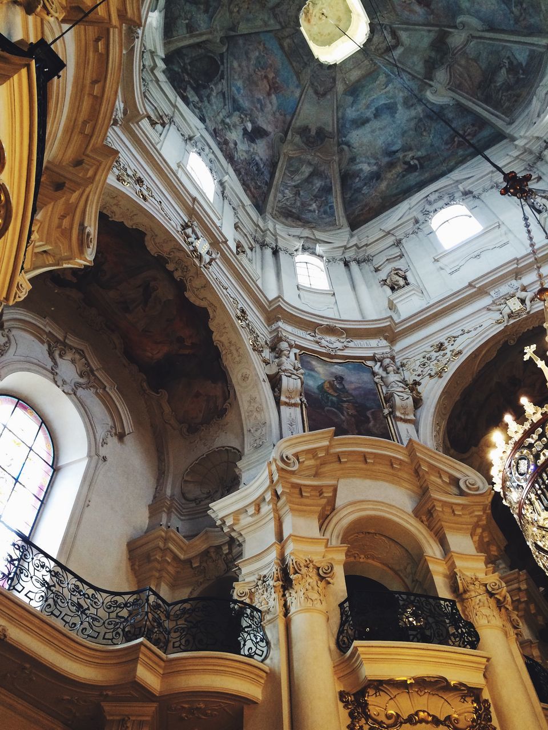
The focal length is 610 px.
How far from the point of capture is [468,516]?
29.9ft

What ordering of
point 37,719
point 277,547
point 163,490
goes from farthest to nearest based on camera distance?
1. point 163,490
2. point 277,547
3. point 37,719

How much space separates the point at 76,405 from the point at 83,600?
11.1ft

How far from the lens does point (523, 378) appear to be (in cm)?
1141

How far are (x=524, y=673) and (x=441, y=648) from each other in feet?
4.47

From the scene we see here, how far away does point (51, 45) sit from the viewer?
5234 mm

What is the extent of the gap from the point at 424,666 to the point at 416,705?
0.40 metres

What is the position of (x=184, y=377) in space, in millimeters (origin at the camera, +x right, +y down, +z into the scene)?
(-1643, 236, 11195)

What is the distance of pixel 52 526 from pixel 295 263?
29.1 feet

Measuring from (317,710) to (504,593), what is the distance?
323cm

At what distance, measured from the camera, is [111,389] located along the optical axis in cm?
1070

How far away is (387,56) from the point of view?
59.9 ft

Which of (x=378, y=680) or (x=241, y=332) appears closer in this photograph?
(x=378, y=680)

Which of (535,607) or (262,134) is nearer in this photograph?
(535,607)

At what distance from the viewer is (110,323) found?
35.8 ft

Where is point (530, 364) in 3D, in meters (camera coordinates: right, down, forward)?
(4.81, -0.01, 11.42)

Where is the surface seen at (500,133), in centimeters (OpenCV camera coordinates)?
(612, -627, 1645)

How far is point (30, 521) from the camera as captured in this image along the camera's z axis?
8617 millimetres

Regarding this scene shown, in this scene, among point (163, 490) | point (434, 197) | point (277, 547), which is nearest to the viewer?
point (277, 547)

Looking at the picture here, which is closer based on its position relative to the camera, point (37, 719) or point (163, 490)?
point (37, 719)

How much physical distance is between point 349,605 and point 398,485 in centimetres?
253

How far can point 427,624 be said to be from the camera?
24.7 ft

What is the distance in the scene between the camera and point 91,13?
18.9 feet
